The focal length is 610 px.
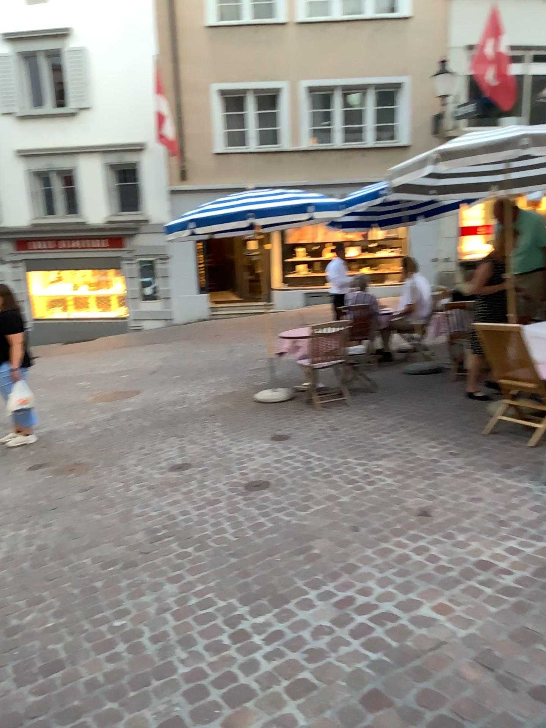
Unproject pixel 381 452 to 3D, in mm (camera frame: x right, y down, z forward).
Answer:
(829, 729, 4602)

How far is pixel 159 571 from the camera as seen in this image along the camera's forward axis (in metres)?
3.10

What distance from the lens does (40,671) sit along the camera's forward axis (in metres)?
2.39

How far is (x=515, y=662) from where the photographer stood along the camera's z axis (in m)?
2.12

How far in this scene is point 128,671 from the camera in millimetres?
2330

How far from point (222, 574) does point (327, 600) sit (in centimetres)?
60

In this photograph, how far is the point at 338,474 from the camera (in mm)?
4223

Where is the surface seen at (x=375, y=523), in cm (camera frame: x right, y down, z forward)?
(58, 93, 338)

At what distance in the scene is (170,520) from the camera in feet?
12.3

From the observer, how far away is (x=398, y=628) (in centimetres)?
238

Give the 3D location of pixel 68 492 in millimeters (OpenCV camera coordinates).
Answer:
(-1507, 1007, 4492)

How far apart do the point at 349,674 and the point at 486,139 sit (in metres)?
3.61

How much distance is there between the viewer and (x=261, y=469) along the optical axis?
14.8 feet

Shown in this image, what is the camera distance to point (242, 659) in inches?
91.5

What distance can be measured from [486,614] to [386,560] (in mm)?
614

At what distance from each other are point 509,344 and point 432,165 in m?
1.47

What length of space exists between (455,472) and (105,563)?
228cm
